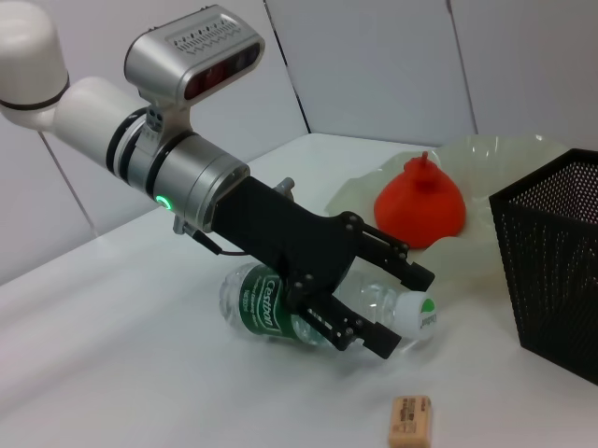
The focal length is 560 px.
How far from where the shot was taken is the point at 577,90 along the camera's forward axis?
541mm

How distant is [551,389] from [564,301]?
58 millimetres

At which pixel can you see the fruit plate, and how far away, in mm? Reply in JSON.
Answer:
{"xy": [509, 164], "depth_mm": 553}

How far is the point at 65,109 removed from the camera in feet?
1.261

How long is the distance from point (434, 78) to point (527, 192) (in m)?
0.387

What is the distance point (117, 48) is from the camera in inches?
33.14

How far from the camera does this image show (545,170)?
345 millimetres

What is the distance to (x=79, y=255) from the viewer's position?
2.732 feet

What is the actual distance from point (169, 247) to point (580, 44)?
52.1 centimetres

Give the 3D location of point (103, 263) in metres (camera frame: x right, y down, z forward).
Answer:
(-0.273, 0.051, 0.770)

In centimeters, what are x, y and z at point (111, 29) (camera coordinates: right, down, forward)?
(-28.2, -28.6, 83.2)

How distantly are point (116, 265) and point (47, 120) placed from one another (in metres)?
0.380

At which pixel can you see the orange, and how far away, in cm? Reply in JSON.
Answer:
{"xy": [421, 199], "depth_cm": 50.6}

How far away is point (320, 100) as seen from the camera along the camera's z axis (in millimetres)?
948

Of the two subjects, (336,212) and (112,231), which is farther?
(112,231)

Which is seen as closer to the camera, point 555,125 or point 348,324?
point 348,324

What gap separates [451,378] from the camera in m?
0.370

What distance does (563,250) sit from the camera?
0.972 feet
